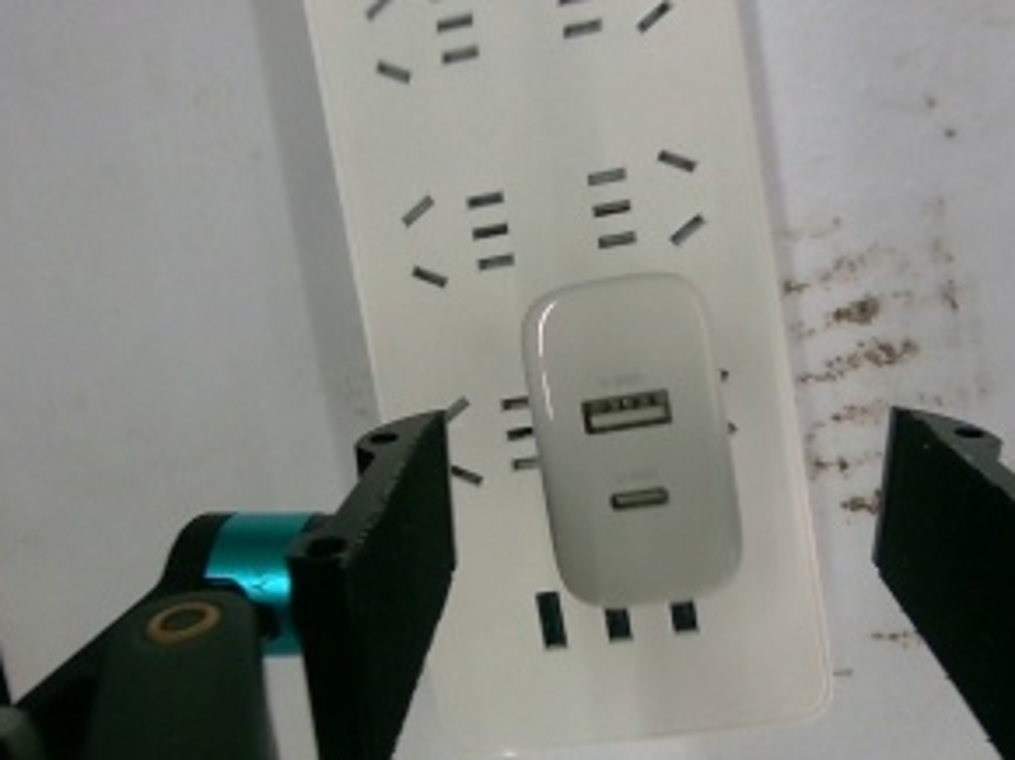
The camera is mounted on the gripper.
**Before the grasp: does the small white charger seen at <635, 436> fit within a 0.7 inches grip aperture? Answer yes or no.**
no

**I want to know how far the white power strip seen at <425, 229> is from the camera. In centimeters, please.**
15.8 centimeters

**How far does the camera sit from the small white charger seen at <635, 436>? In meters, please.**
0.143 meters

